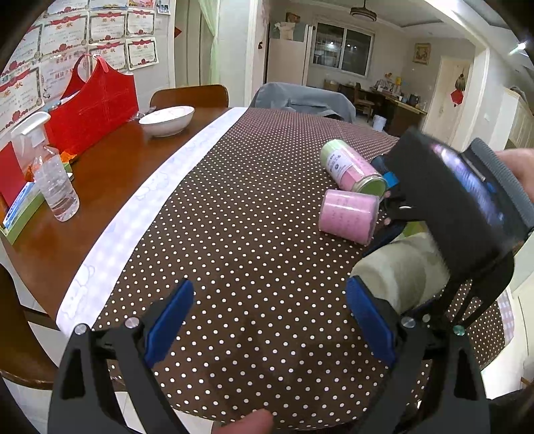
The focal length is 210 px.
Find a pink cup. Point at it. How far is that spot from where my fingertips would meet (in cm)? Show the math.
Where the fingertips would meet: at (268, 276), depth ≈ 13.1 cm
Pink cup: at (347, 216), depth ≈ 22.7 cm
Forward = object depth - fingertip depth = 22.7 - 13.1 = 9.6 cm
Right of the fingertips ≈ 9.2 cm
Down from the fingertips ≈ -4.3 cm
Distance = sqrt(forward^2 + right^2 + down^2) = sqrt(9.6^2 + 9.2^2 + (-4.3)^2) = 14.0 cm
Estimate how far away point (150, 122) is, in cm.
49.1
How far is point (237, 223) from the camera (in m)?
0.266
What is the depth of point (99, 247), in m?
0.213
